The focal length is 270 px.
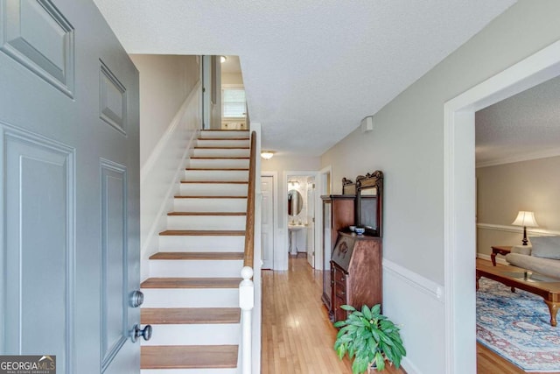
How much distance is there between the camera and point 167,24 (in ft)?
4.76

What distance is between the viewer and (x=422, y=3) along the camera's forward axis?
126 cm

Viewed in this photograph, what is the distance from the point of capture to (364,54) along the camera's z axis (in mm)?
1711

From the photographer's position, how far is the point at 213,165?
11.6 ft

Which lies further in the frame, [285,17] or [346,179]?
[346,179]

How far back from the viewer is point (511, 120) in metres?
3.09

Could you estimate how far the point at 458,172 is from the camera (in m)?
1.68

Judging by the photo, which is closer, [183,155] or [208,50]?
[208,50]

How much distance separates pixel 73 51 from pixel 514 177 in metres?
7.48

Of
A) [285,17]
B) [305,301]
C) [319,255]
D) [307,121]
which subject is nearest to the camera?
[285,17]

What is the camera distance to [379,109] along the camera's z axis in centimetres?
277

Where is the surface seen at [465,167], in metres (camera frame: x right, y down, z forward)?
(1.13, -0.12, 1.68)

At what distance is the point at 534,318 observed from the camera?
3.29m

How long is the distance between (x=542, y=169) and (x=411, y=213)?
487 centimetres

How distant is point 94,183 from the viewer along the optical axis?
702 mm

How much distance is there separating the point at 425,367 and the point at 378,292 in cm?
81

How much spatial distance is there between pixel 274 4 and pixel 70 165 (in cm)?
112

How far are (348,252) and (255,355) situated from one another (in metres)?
1.40

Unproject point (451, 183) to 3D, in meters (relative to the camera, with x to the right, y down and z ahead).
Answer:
(1.06, -0.02, 1.69)

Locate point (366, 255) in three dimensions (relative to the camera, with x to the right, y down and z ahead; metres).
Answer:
(0.87, 0.69, 2.77)

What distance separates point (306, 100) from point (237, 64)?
492 cm

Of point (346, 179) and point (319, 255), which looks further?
point (319, 255)

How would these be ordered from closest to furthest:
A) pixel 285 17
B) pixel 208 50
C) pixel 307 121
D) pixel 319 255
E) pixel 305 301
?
pixel 285 17
pixel 208 50
pixel 307 121
pixel 305 301
pixel 319 255
